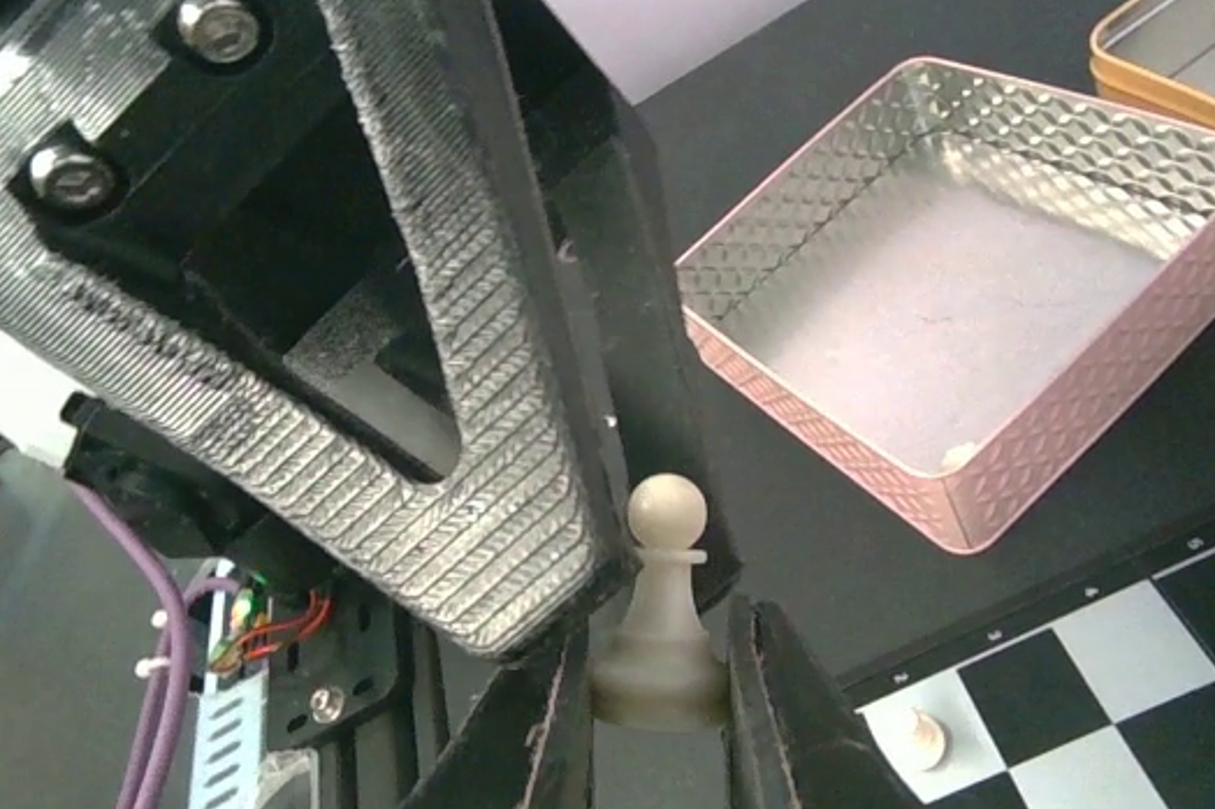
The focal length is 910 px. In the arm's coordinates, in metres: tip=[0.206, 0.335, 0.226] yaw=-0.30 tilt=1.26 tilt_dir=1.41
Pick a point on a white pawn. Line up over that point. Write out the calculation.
White pawn: pixel (657, 673)
Spot straight below the gripper: (657, 654)
Error right in the picture ~ 0.004 m
Error up in the picture ~ -0.006 m
Picture right, in the arm's axes = (cos(yaw), sin(yaw)) = (cos(-0.30), sin(-0.30)) = (0.955, -0.296)
Picture up, in the arm's axes = (-sin(yaw), cos(yaw)) = (0.296, 0.955)
Move = error right * picture right + error up * picture up = 0.004 * (0.955, -0.296) + (-0.006) * (0.296, 0.955) = (0.002, -0.007) m
Goal = tip + move = (0.206, 0.335) + (0.002, -0.007) = (0.208, 0.328) m
Length of the move = sqrt(0.002**2 + (-0.007)**2) = 0.007 m
Lined up already (within 0.02 m)? 0.007 < 0.02, so yes
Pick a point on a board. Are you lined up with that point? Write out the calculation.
Board: pixel (1162, 731)
Spot straight below the gripper: (657, 654)
Error right in the picture ~ 0.060 m
Error up in the picture ~ 0.052 m (measured in the arm's xy plane; from this camera angle, the point appears below the landing spot)
Picture right, in the arm's axes = (cos(yaw), sin(yaw)) = (cos(-0.30), sin(-0.30)) = (0.955, -0.296)
Picture up, in the arm's axes = (-sin(yaw), cos(yaw)) = (0.296, 0.955)
Move = error right * picture right + error up * picture up = 0.060 * (0.955, -0.296) + 0.052 * (0.296, 0.955) = (0.073, 0.032) m
Goal = tip + move = (0.206, 0.335) + (0.073, 0.032) = (0.279, 0.367) m
Length of the move = sqrt(0.073**2 + 0.032**2) = 0.080 m
Lined up (within 0.02 m)? 0.080 >= 0.02, so no
